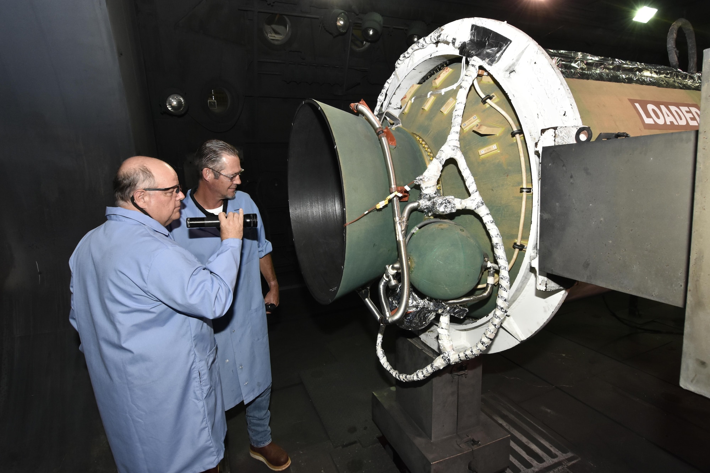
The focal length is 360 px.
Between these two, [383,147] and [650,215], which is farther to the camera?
[383,147]

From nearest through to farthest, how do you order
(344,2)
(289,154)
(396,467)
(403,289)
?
1. (403,289)
2. (289,154)
3. (396,467)
4. (344,2)

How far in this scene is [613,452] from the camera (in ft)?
6.64

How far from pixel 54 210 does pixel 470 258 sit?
2.34 metres

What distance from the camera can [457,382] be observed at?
1.63 meters

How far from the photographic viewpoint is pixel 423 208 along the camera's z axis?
1.19 meters

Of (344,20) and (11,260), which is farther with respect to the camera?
(344,20)

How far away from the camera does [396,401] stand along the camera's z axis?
6.41ft

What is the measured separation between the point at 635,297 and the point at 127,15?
5.25 m

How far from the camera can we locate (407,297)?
1.12 m

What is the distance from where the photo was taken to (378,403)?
6.60 feet

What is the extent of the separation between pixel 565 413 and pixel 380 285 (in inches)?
77.3

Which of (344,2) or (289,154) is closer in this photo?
(289,154)

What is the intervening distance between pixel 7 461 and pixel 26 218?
1.28 m

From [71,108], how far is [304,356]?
232cm

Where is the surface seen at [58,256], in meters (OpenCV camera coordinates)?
(-1.78, 0.12, 2.15)

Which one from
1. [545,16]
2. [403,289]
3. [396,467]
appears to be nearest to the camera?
[403,289]

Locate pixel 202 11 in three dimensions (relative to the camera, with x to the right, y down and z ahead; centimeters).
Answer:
(-118, -173, 277)

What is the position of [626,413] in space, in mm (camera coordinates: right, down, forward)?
(1748, 1145, 2312)

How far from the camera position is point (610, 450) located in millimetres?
2035

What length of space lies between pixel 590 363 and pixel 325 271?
2.57 metres

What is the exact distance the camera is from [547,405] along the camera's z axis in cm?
242

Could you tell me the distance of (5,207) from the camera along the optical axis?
2.00 meters
